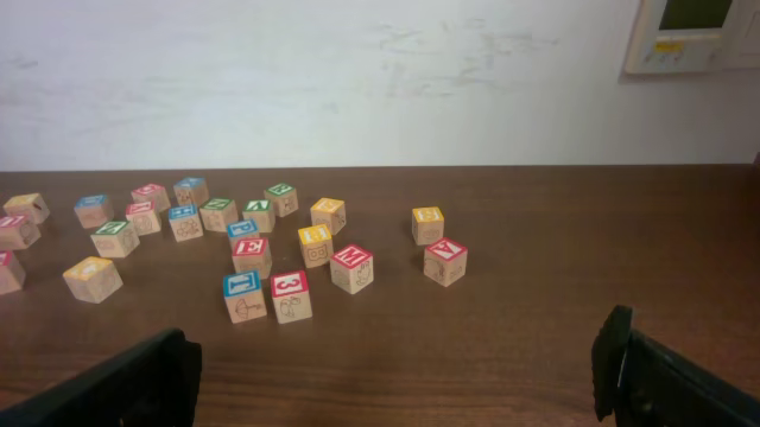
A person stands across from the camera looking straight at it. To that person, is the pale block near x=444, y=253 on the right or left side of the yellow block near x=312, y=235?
left

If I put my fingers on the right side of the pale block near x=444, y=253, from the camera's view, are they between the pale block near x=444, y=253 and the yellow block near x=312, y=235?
no

